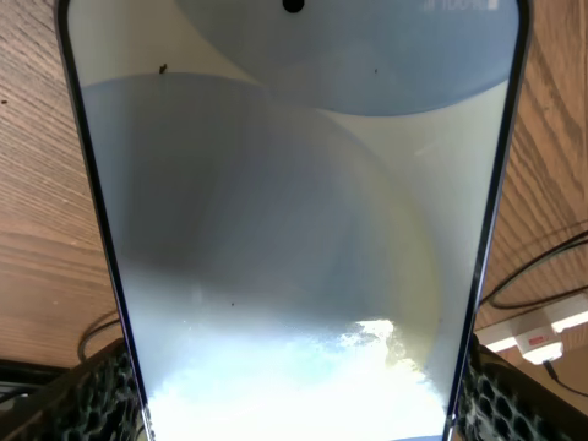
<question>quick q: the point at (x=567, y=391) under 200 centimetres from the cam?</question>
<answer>yes</answer>
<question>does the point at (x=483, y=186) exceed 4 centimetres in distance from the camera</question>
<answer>yes</answer>
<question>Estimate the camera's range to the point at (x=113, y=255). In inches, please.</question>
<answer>3.0 inches</answer>
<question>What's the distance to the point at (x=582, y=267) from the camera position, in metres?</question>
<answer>0.422 metres</answer>
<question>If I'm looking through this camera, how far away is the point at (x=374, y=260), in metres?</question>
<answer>0.075 metres</answer>
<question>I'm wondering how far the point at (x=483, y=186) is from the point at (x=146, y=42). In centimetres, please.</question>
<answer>6.0 centimetres</answer>
